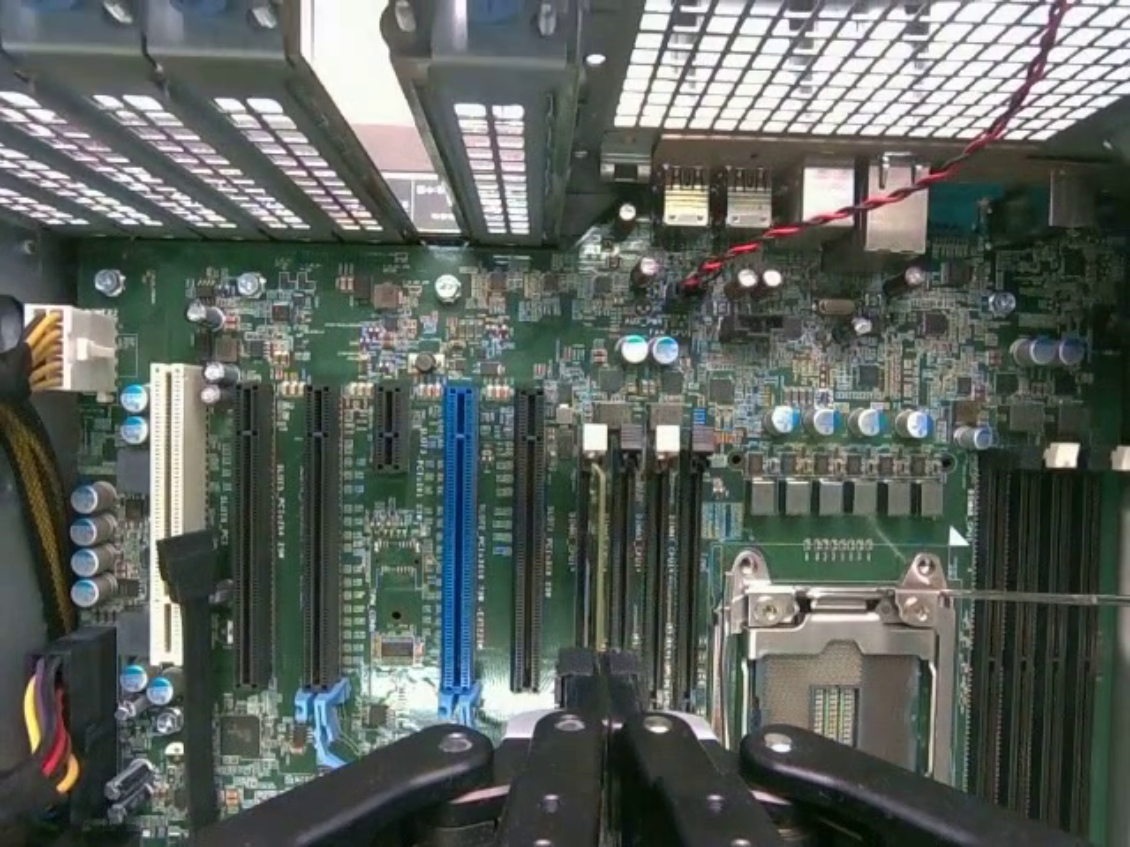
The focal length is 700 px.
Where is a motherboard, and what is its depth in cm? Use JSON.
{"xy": [465, 463], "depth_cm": 20.4}
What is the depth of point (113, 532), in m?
0.207
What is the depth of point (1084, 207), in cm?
19.1
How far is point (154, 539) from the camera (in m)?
0.192
